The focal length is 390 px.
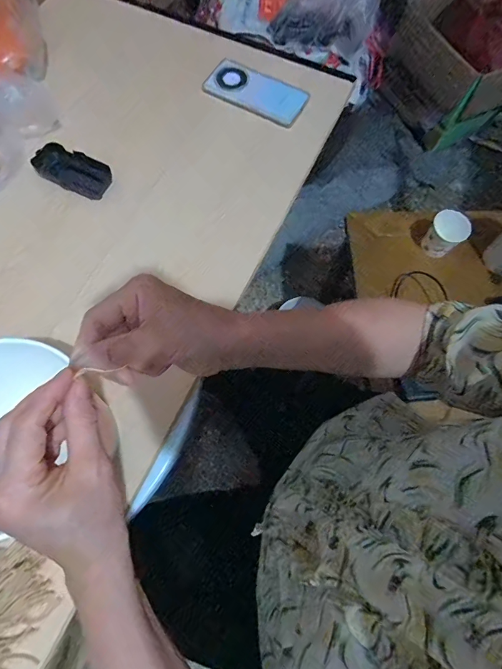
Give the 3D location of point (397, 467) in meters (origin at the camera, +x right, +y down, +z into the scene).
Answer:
(0.123, 0.112, 0.324)

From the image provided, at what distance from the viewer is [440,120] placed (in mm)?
1445

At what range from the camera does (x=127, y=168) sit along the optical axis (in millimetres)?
984

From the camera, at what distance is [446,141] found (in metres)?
1.57

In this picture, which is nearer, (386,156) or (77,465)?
(77,465)

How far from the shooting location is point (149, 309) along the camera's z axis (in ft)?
0.97

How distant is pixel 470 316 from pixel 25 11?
0.72 meters

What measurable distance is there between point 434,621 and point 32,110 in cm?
75.6

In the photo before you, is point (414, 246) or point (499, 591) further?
point (414, 246)

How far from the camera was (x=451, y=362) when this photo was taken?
1.109ft

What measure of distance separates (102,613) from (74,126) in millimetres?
1018

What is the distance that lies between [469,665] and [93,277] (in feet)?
1.72

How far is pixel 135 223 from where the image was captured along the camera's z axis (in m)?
0.53

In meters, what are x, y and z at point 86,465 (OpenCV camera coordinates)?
(-0.110, 0.088, 0.259)

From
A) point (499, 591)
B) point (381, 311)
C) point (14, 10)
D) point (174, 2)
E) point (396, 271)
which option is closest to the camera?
point (499, 591)

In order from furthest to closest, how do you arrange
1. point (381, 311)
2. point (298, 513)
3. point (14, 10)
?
point (14, 10), point (298, 513), point (381, 311)

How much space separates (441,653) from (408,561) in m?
0.06

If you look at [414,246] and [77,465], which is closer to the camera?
[77,465]

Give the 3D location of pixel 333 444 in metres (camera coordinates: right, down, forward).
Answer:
(0.101, 0.135, 0.478)

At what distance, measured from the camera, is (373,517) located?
0.32 m

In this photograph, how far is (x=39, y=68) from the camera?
62.8cm

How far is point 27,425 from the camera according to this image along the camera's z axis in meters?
0.25

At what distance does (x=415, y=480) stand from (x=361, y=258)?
0.69m
